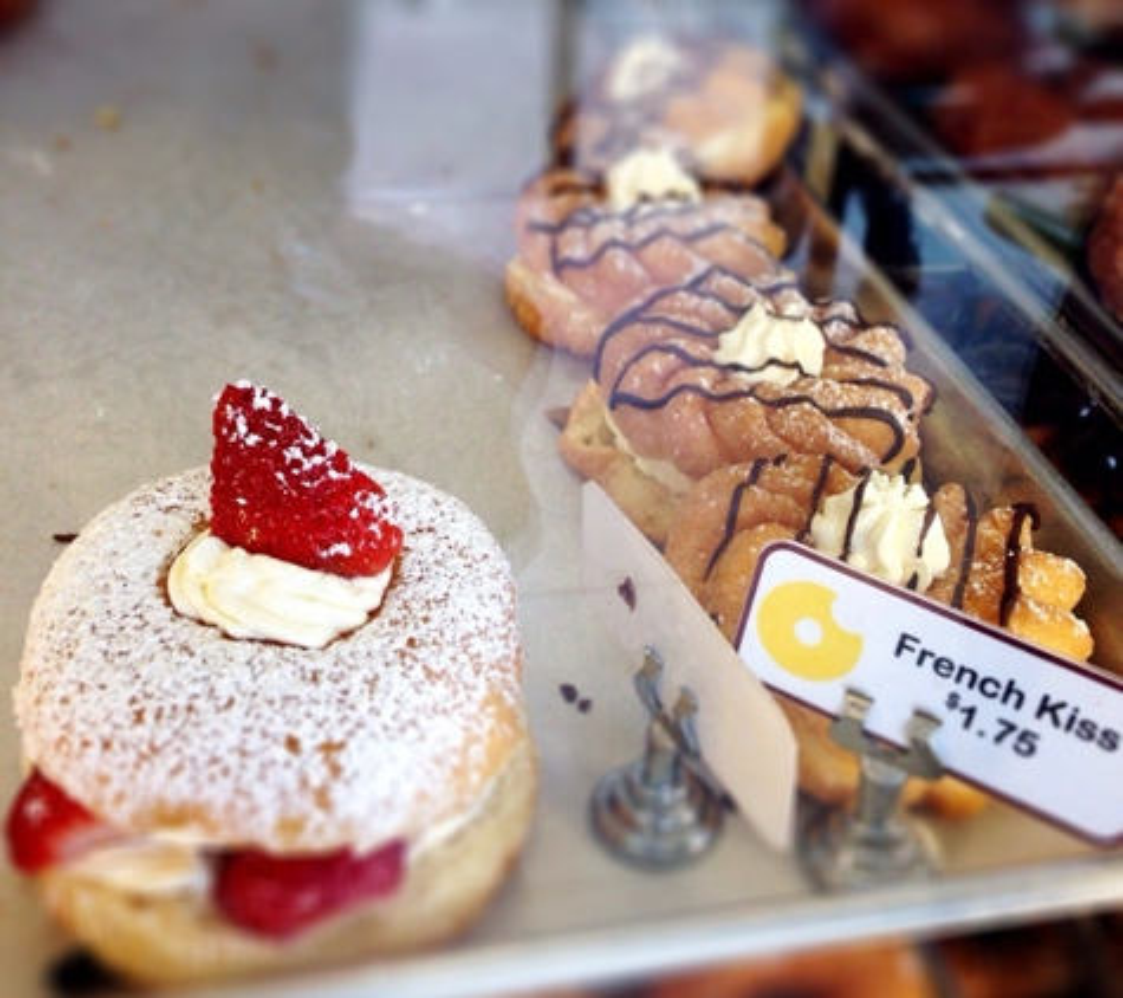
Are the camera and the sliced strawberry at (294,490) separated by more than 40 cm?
No

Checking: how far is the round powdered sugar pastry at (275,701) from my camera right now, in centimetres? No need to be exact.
31 cm

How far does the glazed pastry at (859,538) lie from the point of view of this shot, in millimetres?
354 mm

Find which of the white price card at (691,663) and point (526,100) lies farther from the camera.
Point (526,100)

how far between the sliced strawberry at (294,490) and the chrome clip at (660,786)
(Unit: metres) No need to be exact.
0.09 m

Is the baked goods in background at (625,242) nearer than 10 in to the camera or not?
No

